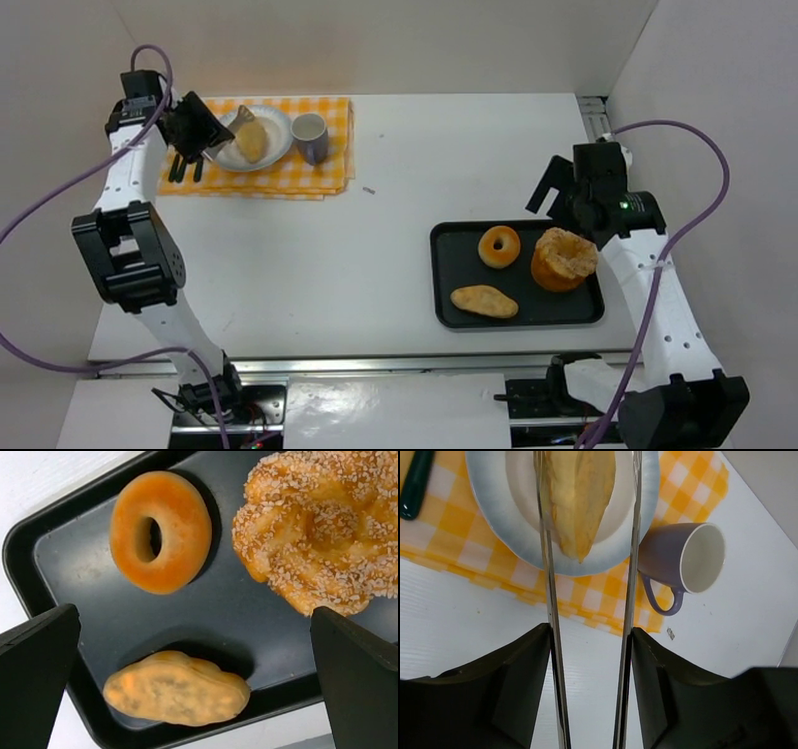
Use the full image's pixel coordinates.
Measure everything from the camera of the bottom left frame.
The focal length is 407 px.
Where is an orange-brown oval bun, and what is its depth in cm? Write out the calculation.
Position in the image: (177, 689)
Opposite edges: (108, 679), (250, 698)
Size in pixels = sqrt((250 - 108)^2 + (698 - 679)^2) = 143 px
Physical size: about 12.5 cm
Distance from the camera = focal length * physical size / size in pixels = 407 * 12.5 / 143 = 35.6 cm
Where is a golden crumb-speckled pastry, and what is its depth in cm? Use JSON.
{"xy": [339, 519], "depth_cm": 27.2}
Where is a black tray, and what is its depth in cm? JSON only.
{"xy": [210, 617], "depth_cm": 35.2}
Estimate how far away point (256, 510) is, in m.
0.252
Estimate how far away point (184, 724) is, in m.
0.342
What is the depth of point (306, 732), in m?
0.357
